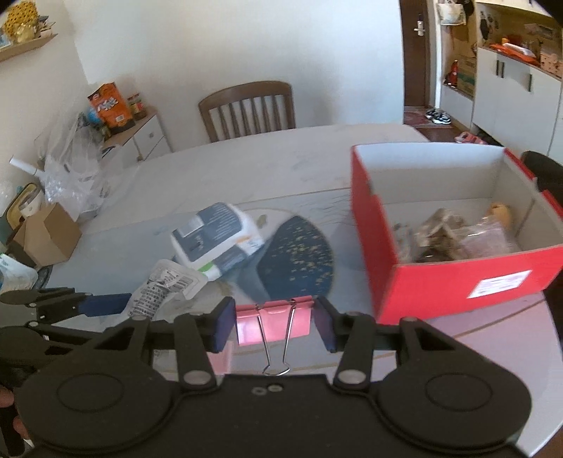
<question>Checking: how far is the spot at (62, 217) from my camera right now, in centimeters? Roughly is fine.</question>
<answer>It's about 44 cm away.</answer>
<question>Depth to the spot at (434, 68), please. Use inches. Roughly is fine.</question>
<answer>Close to 81 in.</answer>
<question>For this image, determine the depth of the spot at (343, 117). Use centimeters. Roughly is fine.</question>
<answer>It's about 123 cm away.</answer>
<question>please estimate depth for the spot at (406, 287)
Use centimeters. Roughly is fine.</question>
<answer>20 cm.</answer>
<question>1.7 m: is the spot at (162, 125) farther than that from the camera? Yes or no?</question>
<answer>no</answer>
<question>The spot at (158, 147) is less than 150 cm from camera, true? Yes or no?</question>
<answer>yes</answer>
